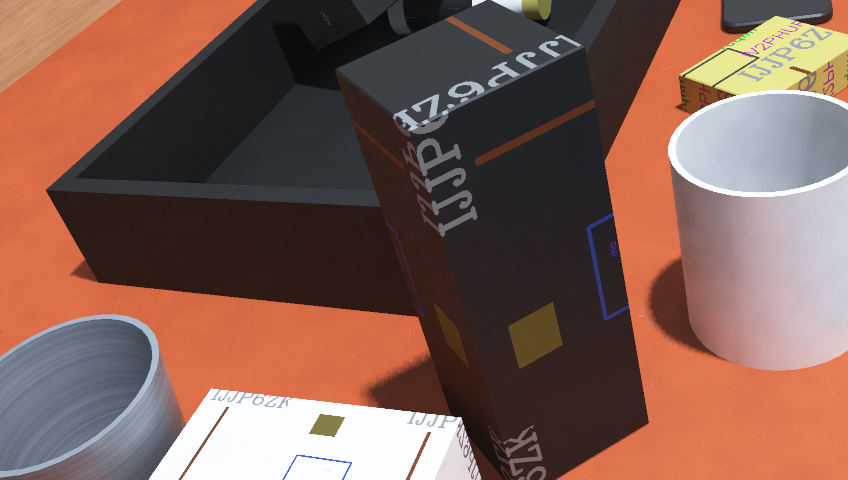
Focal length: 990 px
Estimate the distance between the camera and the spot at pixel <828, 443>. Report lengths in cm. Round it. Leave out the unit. 41
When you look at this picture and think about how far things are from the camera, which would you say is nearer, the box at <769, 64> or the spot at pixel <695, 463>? spot at pixel <695, 463>
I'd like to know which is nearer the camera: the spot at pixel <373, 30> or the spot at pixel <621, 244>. spot at pixel <621, 244>
